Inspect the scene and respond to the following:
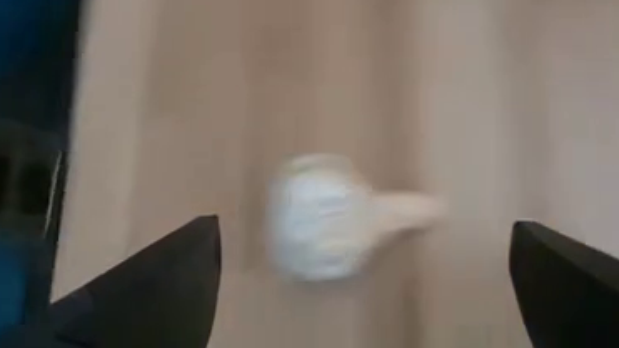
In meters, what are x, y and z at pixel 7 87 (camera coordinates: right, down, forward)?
(-0.156, -0.045, 0.282)

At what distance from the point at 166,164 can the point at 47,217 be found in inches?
2.68

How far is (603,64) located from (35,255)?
27.5 cm

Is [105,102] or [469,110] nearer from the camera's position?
[469,110]

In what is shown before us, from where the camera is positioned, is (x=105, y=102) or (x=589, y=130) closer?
(x=589, y=130)

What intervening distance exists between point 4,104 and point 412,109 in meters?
0.202

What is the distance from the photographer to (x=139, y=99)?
278mm

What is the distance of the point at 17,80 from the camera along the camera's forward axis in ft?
0.951

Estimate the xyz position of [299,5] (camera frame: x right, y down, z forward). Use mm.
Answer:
(-5, -80, 254)

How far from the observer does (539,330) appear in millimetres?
96

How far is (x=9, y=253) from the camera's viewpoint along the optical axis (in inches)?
11.24

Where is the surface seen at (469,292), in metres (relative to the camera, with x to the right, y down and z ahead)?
(0.060, 0.044, 0.203)

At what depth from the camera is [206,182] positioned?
0.254 m

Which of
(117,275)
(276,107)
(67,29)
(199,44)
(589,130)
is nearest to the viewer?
(117,275)

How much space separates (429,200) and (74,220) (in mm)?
178

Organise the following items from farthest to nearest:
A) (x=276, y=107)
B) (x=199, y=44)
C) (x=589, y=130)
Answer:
(x=199, y=44) → (x=276, y=107) → (x=589, y=130)

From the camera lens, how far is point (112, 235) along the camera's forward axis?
26.8 cm

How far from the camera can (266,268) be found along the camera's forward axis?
0.235 meters

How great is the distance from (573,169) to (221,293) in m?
0.152

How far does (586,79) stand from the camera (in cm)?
20.2

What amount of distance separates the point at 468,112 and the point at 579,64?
4.5 centimetres

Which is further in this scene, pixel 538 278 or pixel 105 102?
pixel 105 102

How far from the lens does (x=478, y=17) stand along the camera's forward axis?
0.222 meters
